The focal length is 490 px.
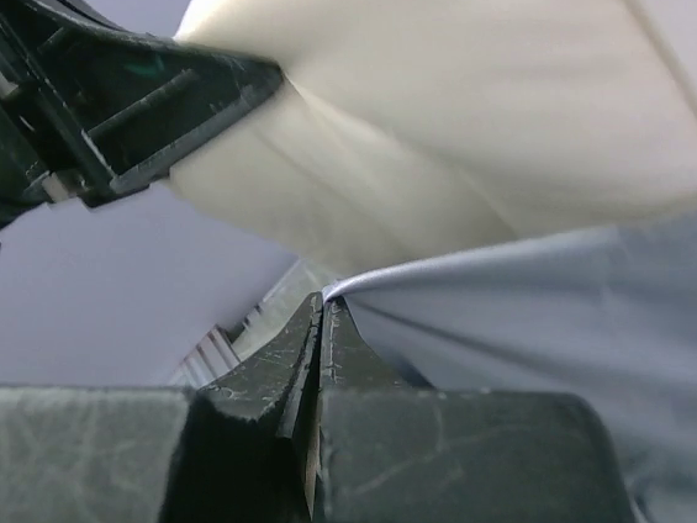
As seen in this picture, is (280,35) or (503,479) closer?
(503,479)

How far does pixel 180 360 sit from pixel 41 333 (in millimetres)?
230

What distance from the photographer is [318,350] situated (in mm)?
101

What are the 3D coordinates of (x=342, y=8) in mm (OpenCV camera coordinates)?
(-2, -91, 170)

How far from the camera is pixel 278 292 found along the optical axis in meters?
0.842

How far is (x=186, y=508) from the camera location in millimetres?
34

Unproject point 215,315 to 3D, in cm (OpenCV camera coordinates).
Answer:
(-22.7, 9.1, 82.4)

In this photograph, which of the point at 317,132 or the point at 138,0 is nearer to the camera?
the point at 317,132

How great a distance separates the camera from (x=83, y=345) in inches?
27.83

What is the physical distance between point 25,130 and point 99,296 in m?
0.551

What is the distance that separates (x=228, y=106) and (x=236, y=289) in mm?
648

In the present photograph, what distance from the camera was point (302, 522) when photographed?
0.079 metres

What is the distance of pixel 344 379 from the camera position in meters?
0.083

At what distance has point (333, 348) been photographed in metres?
0.099

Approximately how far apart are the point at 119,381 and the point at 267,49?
73.3cm

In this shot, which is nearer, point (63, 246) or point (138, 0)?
point (138, 0)

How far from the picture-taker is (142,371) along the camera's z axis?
79.5 centimetres

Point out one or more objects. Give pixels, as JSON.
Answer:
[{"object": "pillow", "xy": [457, 100]}]
